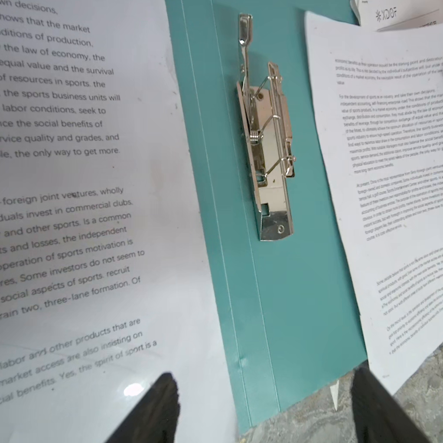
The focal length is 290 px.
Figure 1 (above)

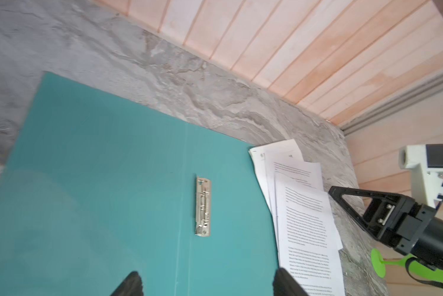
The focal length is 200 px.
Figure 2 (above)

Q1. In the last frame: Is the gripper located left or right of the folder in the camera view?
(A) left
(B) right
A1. B

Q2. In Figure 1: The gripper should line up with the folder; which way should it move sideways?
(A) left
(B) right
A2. B

